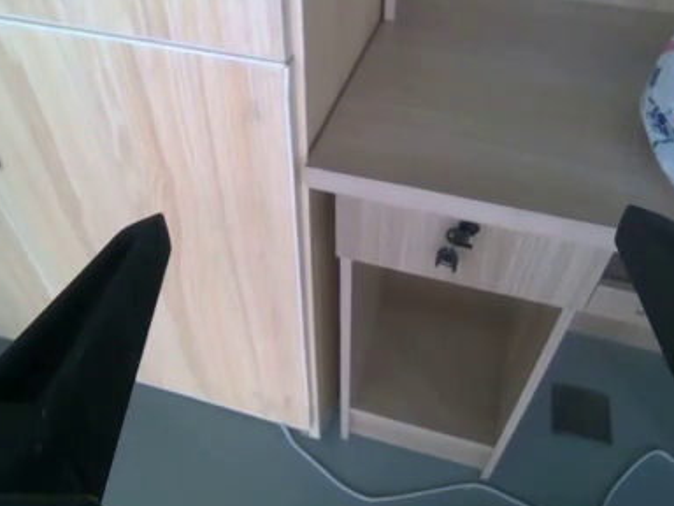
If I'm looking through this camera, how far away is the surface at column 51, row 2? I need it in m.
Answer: around 0.531 m
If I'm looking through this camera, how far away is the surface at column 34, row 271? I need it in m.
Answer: around 0.905 m
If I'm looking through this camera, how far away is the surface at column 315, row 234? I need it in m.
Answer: around 0.675 m
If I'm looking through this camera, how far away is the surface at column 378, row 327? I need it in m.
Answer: around 1.110 m
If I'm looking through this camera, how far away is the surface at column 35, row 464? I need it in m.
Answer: around 0.077 m
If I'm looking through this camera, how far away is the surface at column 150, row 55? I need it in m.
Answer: around 0.540 m
